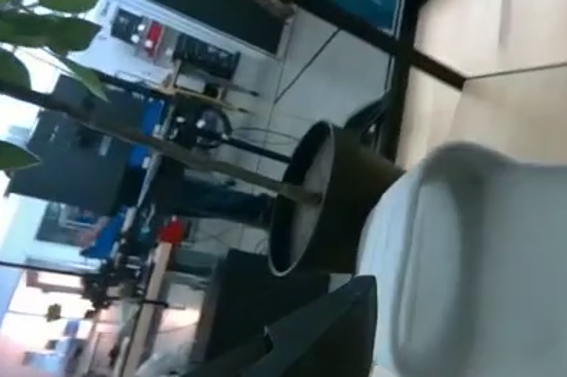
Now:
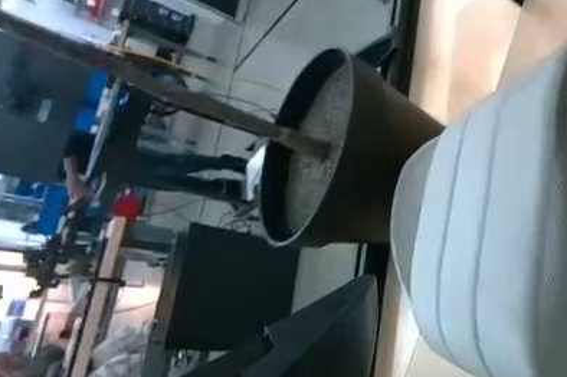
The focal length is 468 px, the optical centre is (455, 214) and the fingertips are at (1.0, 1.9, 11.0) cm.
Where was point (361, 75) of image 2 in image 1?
[343, 145]
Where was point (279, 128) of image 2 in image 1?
[282, 184]
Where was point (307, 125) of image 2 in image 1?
[309, 176]
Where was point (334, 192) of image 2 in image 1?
[319, 234]
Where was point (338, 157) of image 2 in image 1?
[321, 209]
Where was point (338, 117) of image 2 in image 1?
[325, 176]
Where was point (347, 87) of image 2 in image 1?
[331, 155]
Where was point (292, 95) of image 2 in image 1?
[296, 155]
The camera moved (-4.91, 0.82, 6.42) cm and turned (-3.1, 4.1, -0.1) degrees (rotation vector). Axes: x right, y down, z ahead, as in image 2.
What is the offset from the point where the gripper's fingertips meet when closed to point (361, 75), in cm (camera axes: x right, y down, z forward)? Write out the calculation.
In image 1: (343, 145)
Lens distortion: small
With the camera's turn undone = (343, 145) rotated by (3.1, -4.1, 0.1) degrees = (306, 117)
Parallax in x = 306 − 361 = -55 px
Pixels from centre = 306 − 455 = -149 px
Depth = (focal length × move right − pixels from centre × move ahead) / parallax = (468 × (-4.91) − (-149) × 6.42) / (-55) = (-2297.88 − (-956.58)) / (-55) = -1341.3 / (-55) = 24.4 cm
Right of the camera = (x − centre x) × depth / focal length = (361 − 455) × 24.4 / 468 = -4.9 cm
Down from the camera = (y − centre y) × depth / focal length = (75 − 214) × 24.4 / 468 = -7.2 cm
Offset = (right, down, depth) − fingertips = (-4.9, -7.2, 24.4) − (1.0, 1.9, 11.0) = (-5.9, -9.1, 13.4) cm
Between the fingers? no
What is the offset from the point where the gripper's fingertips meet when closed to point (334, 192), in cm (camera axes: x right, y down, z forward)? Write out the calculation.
In image 1: (319, 234)
Lens distortion: small
With the camera's turn undone = (319, 234) rotated by (3.1, -4.1, 0.1) degrees = (282, 209)
Parallax in x = 282 − 334 = -52 px
Pixels from centre = 282 − 455 = -173 px
Depth = (focal length × move right − pixels from centre × move ahead) / parallax = (468 × (-4.91) − (-173) × 6.42) / (-52) = (-2297.88 − (-1110.66)) / (-52) = -1187.22 / (-52) = 22.8 cm
Right of the camera = (x − centre x) × depth / focal length = (334 − 455) × 22.8 / 468 = -5.9 cm
Down from the camera = (y − centre y) × depth / focal length = (192 − 214) × 22.8 / 468 = -1.1 cm
Offset = (right, down, depth) − fingertips = (-5.9, -1.1, 22.8) − (1.0, 1.9, 11.0) = (-6.9, -3.0, 11.8) cm
Between the fingers? no
